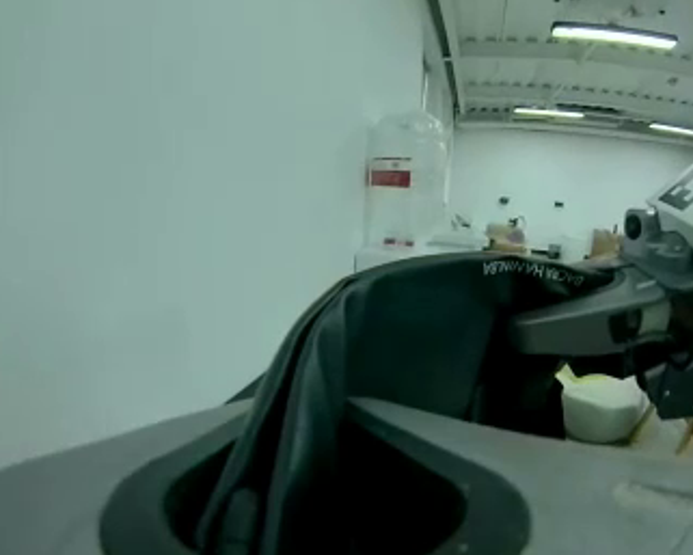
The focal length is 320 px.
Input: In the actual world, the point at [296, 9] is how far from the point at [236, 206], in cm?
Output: Roughly 48.4 cm in a straight line.
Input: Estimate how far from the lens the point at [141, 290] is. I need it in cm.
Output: Roughly 37.4 cm.
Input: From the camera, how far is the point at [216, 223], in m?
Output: About 0.486 m from the camera.
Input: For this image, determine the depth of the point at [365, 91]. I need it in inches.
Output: About 41.3 in from the camera.
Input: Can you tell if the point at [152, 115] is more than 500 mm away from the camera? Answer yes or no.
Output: No.
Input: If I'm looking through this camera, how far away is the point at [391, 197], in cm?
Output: Estimated at 109.6 cm.
